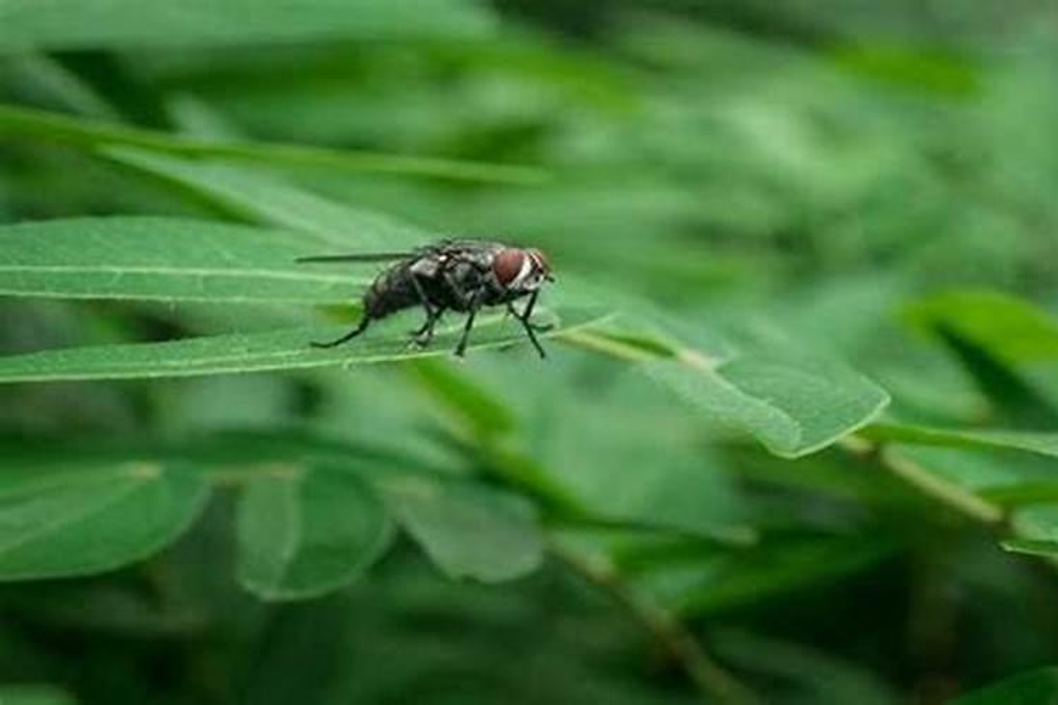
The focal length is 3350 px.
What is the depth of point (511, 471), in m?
0.165
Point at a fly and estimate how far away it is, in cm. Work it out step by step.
Pixel: (450, 285)
Edges: (298, 260), (552, 277)
Size in pixels = √((552 − 298)² + (277 − 260)²) = 255 px
Real size ≈ 1.1 cm
Depth = focal length × real size / size in pixels = 3350 × 1.1 / 255 = 14.5 cm
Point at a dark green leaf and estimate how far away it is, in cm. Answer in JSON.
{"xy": [467, 529], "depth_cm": 15.5}
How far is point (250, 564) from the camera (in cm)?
14.6
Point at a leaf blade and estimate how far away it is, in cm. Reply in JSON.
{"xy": [308, 532], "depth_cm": 14.8}
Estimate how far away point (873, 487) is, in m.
0.172
